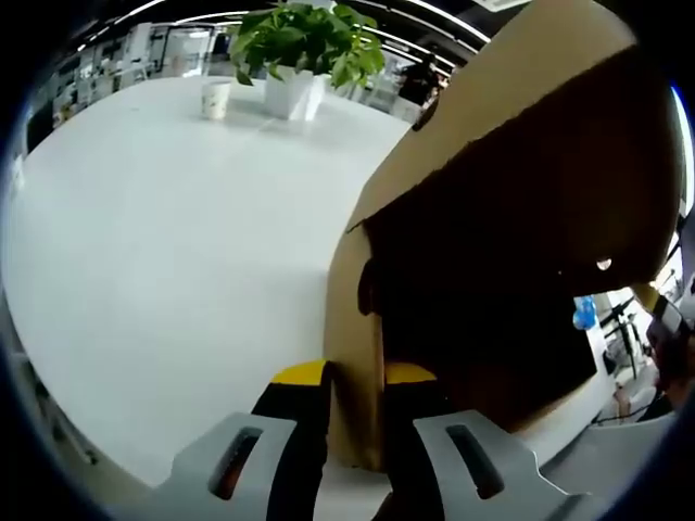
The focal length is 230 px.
point (209, 188) distance to camera: 222 mm.
distance camera to point (213, 364): 121 mm.
the white tabletop at pixel (162, 272) observed depth: 142 mm.
